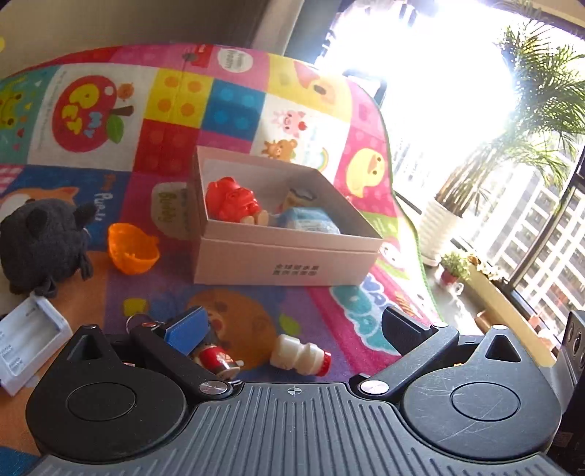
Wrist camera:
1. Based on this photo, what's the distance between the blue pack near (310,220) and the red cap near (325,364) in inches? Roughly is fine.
7
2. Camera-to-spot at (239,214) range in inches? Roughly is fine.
12
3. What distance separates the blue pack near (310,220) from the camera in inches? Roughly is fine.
12
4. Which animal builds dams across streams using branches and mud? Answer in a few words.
The beaver
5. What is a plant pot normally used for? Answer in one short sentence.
It holds soil so that a plant can grow in it.
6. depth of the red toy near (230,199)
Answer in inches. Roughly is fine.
12
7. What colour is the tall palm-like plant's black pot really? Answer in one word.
White
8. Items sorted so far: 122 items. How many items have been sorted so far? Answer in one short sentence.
So far, 122 items have been sorted.
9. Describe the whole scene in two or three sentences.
An open box with a few things inside sits on a colourful patterned mat, with several small objects scattered around it. Two dark gripper fingers reach in from the bottom of the view. Potted plants stand by a bright window in the background.
